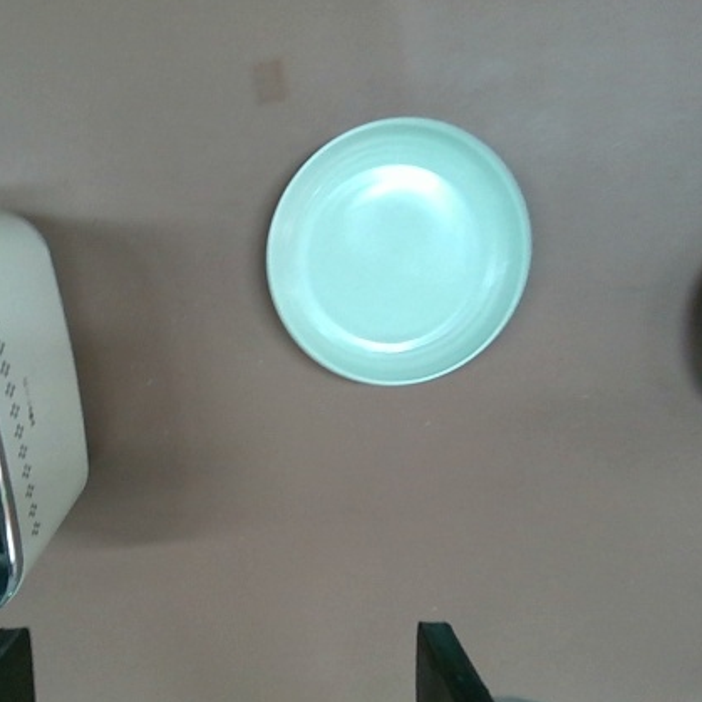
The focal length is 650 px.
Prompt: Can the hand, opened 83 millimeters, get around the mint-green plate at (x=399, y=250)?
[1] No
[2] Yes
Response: [1]

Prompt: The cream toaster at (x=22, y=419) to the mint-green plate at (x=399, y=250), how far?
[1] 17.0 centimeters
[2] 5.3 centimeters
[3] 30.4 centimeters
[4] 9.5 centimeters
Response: [3]

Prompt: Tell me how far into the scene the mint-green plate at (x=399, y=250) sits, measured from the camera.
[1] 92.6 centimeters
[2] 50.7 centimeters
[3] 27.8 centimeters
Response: [2]

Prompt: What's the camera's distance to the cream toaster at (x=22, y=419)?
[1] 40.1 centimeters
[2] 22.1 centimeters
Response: [1]

